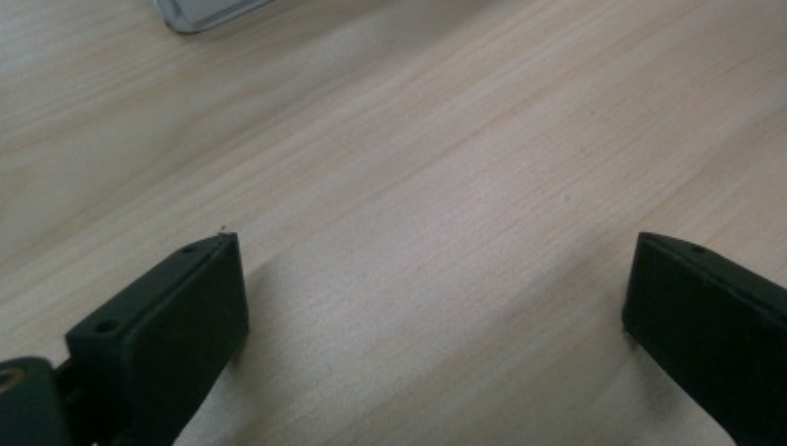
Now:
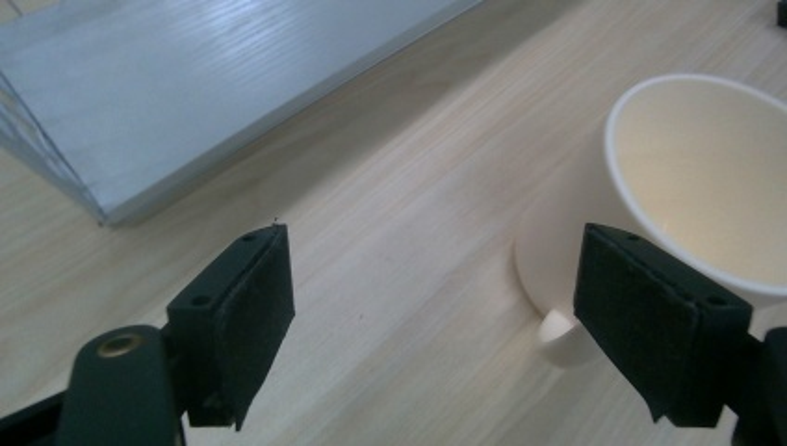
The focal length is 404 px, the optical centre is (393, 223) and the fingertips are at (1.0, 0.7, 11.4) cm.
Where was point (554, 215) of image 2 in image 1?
out of view
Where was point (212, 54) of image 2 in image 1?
out of view
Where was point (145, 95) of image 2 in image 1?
out of view
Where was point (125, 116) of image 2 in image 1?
out of view
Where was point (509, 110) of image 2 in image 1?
out of view
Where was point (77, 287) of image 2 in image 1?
[129, 110]
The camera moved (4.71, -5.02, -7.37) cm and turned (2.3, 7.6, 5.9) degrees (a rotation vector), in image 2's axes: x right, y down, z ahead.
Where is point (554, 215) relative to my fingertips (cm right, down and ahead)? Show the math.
Match in image 1: out of view, so can't triangulate
Depth by eye ≈ 16.2 cm
Right of the camera = (x − centre x) × depth / focal length = (554 − 393) × 16.2 / 404 = 6.5 cm
Down from the camera = (y − centre y) × depth / focal length = (215 − 223) × 16.2 / 404 = -0.3 cm
Offset = (right, down, depth) − fingertips = (6.5, -0.3, 16.2) − (1.0, 0.7, 11.4) = (5.5, -1.0, 4.8) cm
If I closed now, would that point be between the fingertips? no
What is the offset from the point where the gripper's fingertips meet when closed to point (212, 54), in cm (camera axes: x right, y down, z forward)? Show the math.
Match in image 1: out of view, so can't triangulate
Depth by eye ≈ 23.5 cm
Right of the camera = (x − centre x) × depth / focal length = (212 − 393) × 23.5 / 404 = -10.5 cm
Down from the camera = (y − centre y) × depth / focal length = (54 − 223) × 23.5 / 404 = -9.8 cm
Offset = (right, down, depth) − fingertips = (-10.5, -9.8, 23.5) − (1.0, 0.7, 11.4) = (-11.5, -10.5, 12.1) cm
If I closed now, would that point be between the fingertips? no
